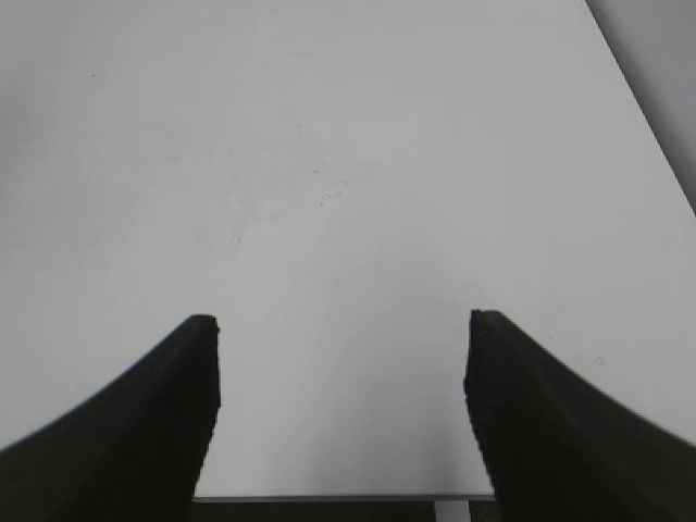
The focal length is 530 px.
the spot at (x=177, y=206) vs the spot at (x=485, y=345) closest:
The spot at (x=485, y=345).
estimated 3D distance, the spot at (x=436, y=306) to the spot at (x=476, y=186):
5.0 inches.
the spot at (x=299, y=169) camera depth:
18.8 inches.
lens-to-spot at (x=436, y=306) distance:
15.5 inches.
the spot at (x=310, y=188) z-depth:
18.3 inches.
